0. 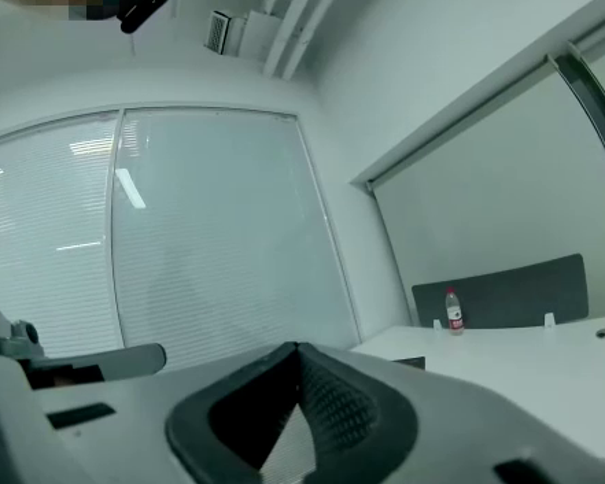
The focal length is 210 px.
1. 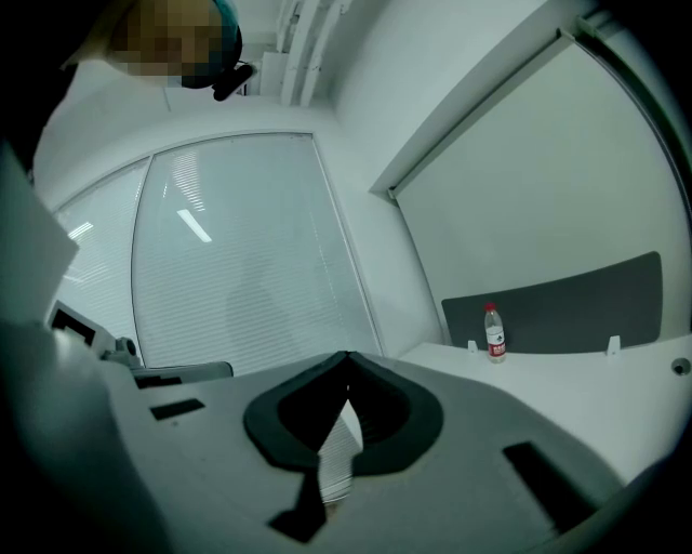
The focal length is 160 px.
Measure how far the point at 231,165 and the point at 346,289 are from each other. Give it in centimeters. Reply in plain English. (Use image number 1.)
100.4 centimeters or so.
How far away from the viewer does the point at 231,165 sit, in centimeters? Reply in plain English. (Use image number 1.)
It's 74.4 centimeters away.
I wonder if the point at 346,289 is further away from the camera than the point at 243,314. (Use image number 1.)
Yes
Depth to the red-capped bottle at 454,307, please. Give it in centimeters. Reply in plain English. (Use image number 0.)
It's roughly 78.1 centimeters from the lens.
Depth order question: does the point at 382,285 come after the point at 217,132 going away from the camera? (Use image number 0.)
Yes
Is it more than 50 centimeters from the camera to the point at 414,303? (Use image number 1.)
Yes
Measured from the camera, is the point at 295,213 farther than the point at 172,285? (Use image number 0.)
Yes
